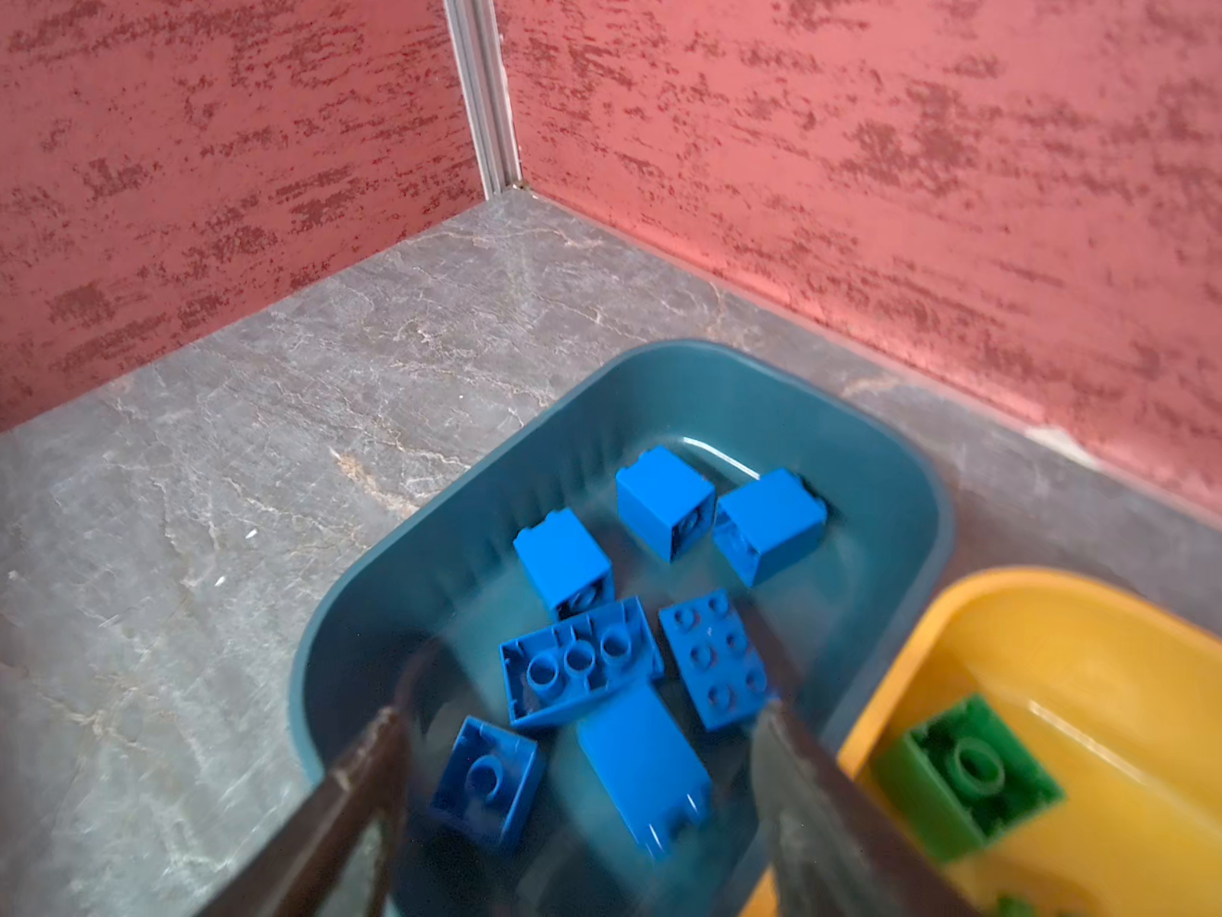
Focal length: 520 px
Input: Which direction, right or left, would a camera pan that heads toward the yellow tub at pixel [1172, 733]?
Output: right
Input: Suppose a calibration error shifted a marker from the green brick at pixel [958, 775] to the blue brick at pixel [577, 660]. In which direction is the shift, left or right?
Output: left
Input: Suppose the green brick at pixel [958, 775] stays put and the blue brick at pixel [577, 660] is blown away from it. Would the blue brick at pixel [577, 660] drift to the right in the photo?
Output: no
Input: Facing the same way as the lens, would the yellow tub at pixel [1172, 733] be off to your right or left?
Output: right
